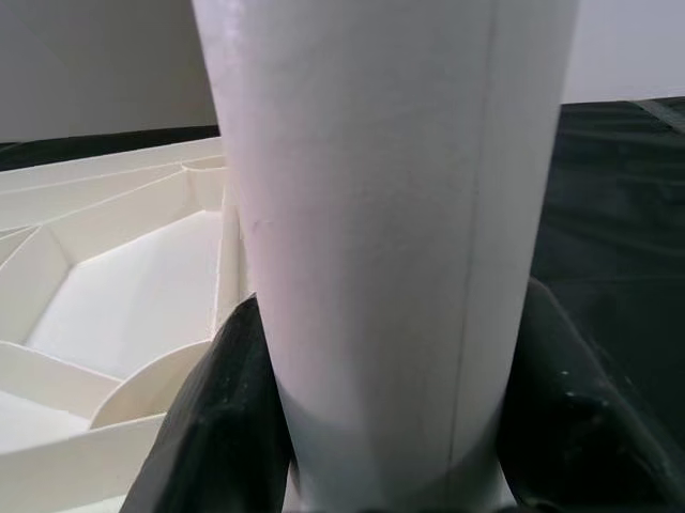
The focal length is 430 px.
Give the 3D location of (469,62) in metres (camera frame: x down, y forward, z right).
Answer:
(-0.021, 0.047, 0.014)

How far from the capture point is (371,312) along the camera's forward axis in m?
0.052

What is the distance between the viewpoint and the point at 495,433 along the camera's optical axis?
0.208ft

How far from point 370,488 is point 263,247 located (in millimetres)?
39

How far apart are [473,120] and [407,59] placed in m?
0.011

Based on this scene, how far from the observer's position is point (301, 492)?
71 mm

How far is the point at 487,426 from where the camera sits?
0.061m

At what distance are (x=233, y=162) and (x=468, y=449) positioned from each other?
51 millimetres

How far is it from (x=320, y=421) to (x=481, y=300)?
2.7cm

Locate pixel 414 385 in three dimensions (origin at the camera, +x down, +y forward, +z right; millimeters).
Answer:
(17, 54, 9)

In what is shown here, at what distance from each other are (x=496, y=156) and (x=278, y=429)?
1.92 inches

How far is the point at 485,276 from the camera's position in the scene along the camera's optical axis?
0.053 metres

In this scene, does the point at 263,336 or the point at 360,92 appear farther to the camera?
the point at 263,336

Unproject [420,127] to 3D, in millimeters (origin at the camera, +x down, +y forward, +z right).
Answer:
(-14, 49, 9)

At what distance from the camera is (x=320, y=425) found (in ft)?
0.197

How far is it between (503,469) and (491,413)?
13 mm

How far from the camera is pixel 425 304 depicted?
2.03 inches

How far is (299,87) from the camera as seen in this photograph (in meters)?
0.048

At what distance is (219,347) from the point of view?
0.221 feet
